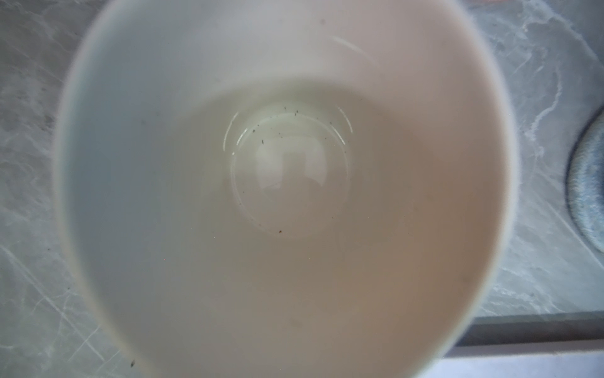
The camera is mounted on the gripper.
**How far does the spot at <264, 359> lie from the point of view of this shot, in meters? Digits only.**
0.086

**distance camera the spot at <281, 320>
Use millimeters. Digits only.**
101

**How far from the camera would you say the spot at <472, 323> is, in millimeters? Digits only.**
143

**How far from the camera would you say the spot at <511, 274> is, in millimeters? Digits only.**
139

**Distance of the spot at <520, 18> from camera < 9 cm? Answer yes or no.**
no

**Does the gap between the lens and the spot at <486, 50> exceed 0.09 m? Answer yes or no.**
yes

